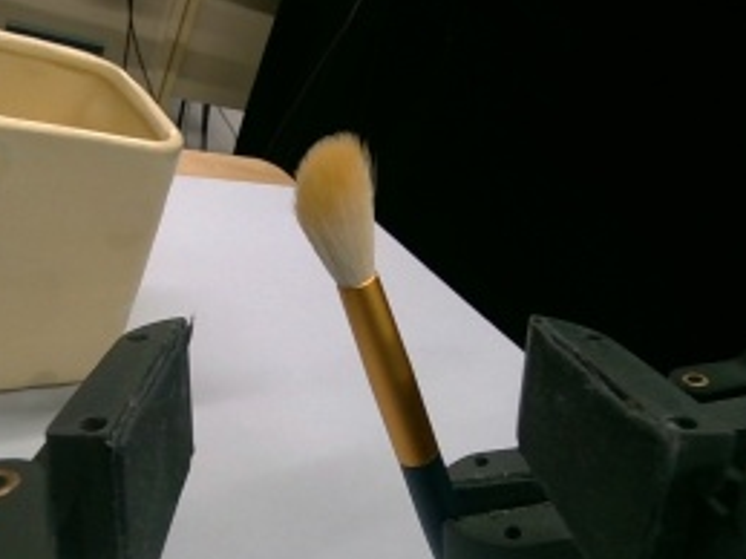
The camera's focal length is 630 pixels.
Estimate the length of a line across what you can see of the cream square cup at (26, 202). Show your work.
Physical size ≈ 12.8 cm
Opposite edges: (15, 386), (36, 41)
Size in pixels = √((36 − 15)² + (386 − 41)²) = 346 px
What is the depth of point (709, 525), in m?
0.067
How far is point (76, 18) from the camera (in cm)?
132.6
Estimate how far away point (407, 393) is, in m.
0.093
